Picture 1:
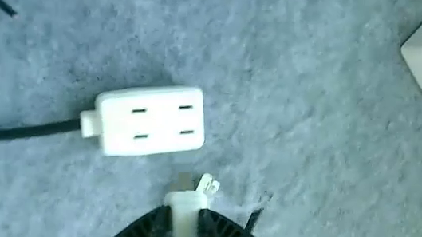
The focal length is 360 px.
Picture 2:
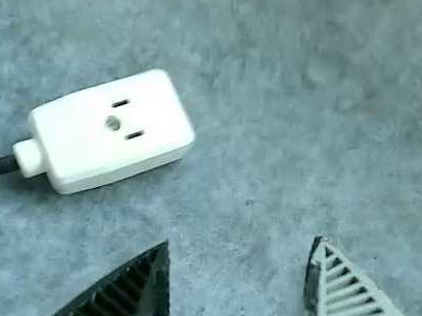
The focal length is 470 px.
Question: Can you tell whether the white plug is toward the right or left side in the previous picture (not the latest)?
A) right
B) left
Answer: B) left

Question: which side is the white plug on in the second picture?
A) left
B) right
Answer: A) left

